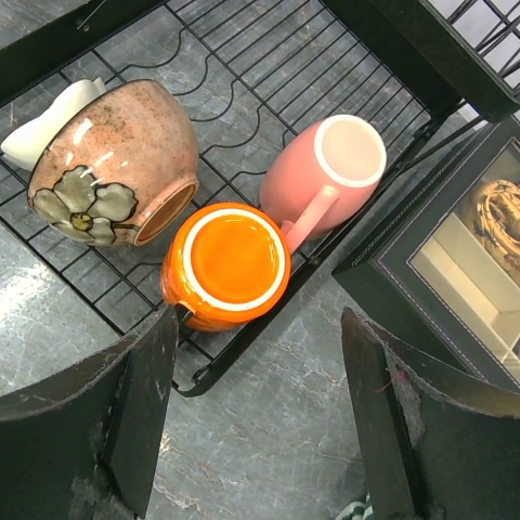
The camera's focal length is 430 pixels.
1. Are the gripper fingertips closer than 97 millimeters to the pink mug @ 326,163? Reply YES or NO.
NO
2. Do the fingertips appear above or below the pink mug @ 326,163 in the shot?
below
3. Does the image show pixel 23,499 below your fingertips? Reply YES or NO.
YES
